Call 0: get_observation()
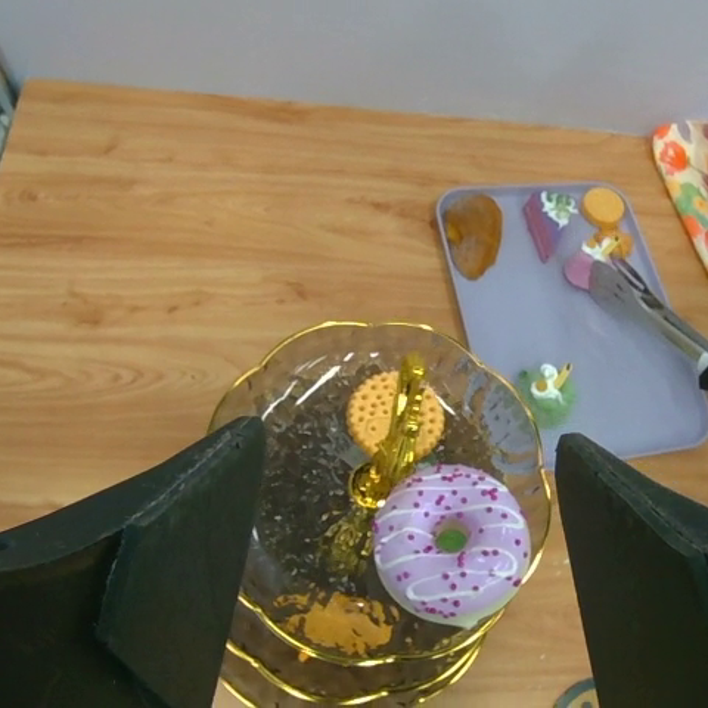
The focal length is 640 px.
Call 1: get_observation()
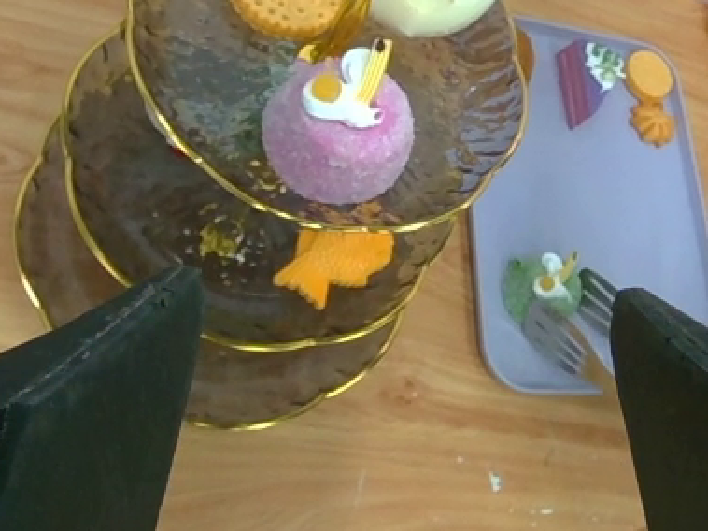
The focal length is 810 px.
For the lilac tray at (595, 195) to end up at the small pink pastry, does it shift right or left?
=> Left
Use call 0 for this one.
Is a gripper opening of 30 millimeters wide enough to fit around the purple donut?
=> No
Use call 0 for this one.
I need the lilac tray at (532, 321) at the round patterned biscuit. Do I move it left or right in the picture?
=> Left
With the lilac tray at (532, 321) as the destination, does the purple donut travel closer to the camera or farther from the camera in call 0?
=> Farther
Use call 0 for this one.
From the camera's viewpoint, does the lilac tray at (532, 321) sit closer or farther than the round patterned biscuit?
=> Farther
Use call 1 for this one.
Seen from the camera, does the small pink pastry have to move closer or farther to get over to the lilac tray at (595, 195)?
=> Farther
